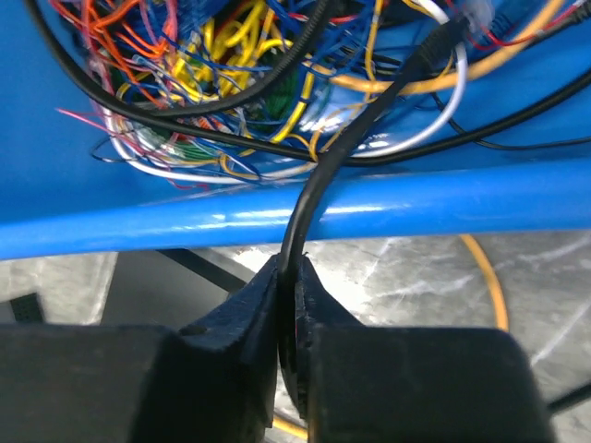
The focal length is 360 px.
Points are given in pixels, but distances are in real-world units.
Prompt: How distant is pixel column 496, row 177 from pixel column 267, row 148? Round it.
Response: From pixel column 267, row 148 to pixel column 496, row 177 it is 5 inches.

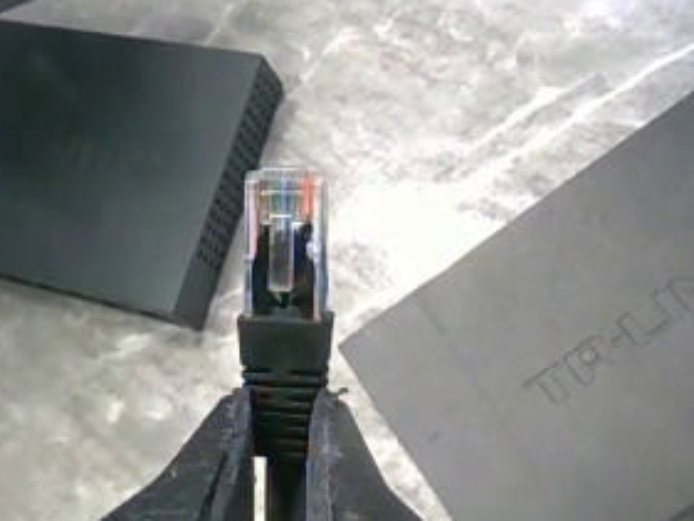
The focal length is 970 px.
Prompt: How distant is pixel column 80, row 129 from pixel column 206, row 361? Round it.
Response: From pixel column 206, row 361 to pixel column 80, row 129 it is 4 inches.

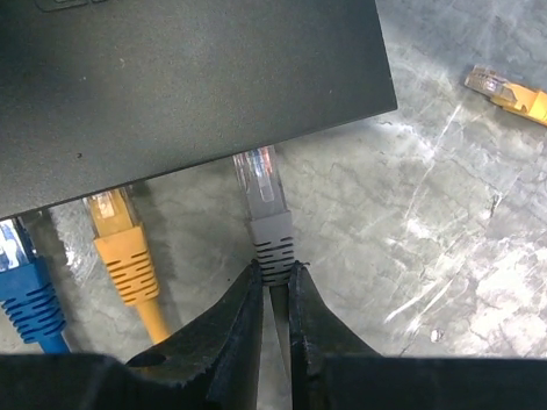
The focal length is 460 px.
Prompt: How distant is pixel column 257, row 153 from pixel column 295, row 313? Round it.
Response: From pixel column 295, row 313 to pixel column 257, row 153 it is 2 inches.

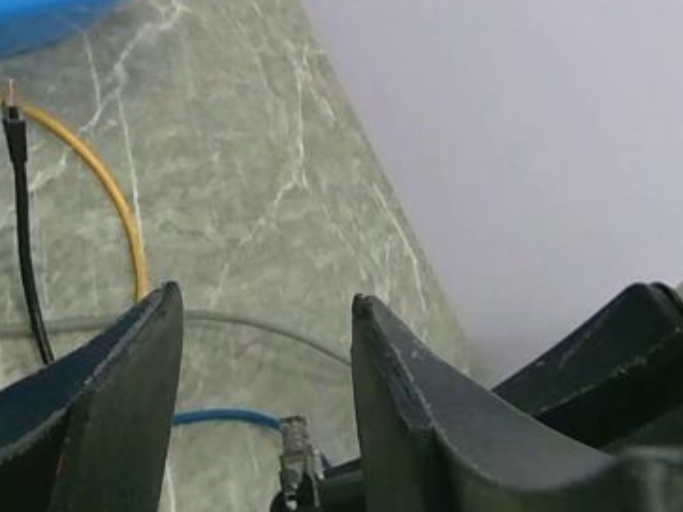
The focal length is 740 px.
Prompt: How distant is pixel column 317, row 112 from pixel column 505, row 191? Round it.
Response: From pixel column 505, row 191 to pixel column 317, row 112 it is 9 inches.

